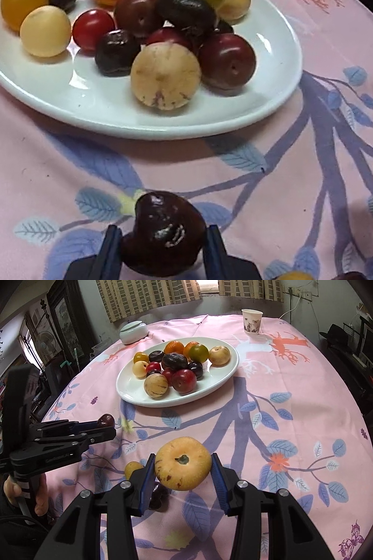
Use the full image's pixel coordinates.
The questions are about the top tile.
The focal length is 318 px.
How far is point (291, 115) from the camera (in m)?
0.23
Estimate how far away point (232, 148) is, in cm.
20.1
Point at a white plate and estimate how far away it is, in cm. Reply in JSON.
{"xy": [38, 84], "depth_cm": 19.3}
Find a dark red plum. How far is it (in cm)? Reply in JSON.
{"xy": [162, 241], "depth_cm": 10.8}
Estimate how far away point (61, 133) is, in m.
0.18
